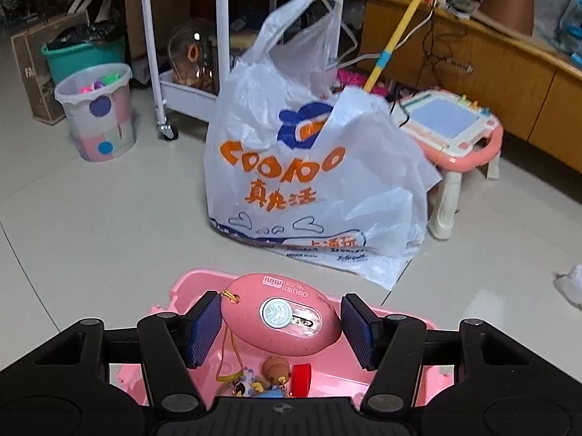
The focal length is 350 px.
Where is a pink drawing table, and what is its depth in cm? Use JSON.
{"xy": [457, 138], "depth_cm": 58.5}
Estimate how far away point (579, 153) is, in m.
0.621
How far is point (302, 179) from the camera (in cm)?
45.4
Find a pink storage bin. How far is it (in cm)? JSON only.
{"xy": [187, 284], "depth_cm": 34.1}
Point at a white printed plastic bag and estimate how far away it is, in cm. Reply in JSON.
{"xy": [315, 175], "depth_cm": 45.8}
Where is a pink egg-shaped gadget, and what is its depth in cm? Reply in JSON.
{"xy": [279, 319], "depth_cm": 13.6}
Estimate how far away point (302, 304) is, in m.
0.140
